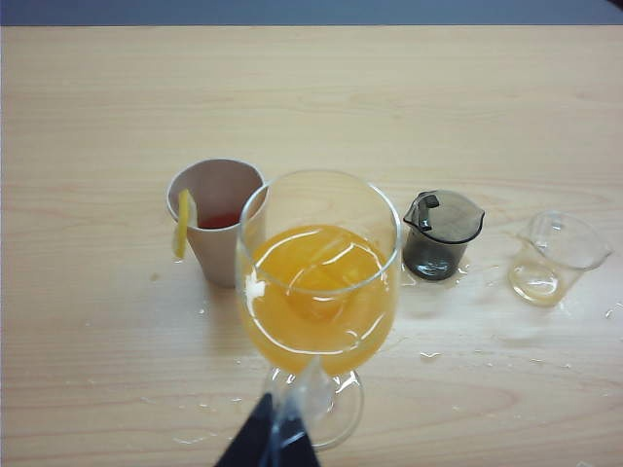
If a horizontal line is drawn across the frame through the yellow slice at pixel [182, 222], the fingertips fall below it.
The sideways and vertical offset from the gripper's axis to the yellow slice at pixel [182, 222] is 8.6 centimeters to the left and 5.9 centimeters down.
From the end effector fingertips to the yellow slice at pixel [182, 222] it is 22.8 centimeters.
